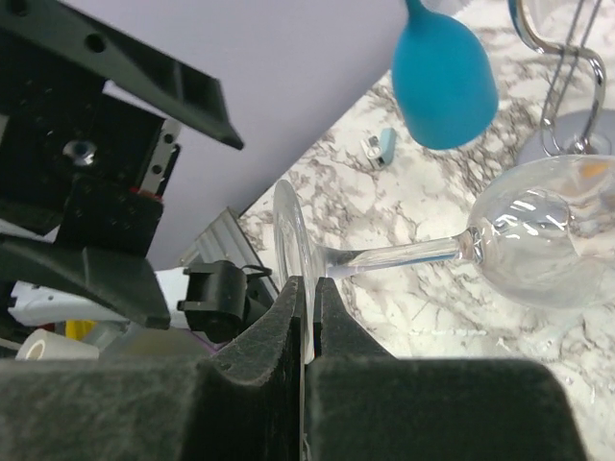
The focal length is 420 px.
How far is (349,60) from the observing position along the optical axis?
757 millimetres

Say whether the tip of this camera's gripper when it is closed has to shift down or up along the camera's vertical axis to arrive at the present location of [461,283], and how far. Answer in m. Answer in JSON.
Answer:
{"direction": "down", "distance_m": 0.042}

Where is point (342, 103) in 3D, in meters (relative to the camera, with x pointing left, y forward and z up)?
(-0.068, 0.798, 0.244)

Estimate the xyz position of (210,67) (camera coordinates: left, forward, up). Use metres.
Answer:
(0.151, 0.664, 0.256)

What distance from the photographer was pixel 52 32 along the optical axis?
18.9 centimetres

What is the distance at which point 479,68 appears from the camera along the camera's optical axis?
31.1cm

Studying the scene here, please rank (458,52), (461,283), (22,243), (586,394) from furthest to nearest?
(461,283)
(586,394)
(458,52)
(22,243)

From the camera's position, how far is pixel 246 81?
700 millimetres

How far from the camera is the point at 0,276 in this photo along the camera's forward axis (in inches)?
8.25

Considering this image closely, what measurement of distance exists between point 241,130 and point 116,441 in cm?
74.6

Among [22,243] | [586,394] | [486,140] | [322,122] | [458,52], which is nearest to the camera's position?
[22,243]

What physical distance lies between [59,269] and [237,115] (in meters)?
0.56

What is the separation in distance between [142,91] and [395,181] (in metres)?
0.47

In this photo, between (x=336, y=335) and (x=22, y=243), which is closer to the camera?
(x=336, y=335)

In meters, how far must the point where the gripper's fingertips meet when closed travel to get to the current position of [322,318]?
0.05

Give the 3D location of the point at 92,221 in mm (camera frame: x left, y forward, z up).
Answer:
(120, 239, 5)

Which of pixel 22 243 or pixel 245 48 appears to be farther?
pixel 245 48

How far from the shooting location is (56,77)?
0.681 ft

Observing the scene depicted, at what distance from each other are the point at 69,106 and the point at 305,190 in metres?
0.52

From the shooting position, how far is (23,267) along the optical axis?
208mm

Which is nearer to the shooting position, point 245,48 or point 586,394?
point 586,394

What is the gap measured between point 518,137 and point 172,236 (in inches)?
24.06

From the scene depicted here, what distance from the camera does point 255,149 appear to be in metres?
0.78

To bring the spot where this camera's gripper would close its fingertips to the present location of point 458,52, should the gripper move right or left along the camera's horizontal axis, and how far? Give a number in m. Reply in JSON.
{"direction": "right", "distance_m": 0.107}

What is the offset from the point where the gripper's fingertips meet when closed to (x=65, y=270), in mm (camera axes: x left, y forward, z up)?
(120, 58, 0)

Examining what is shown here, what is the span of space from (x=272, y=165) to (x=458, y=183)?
1.256 feet

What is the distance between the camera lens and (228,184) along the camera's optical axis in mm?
793
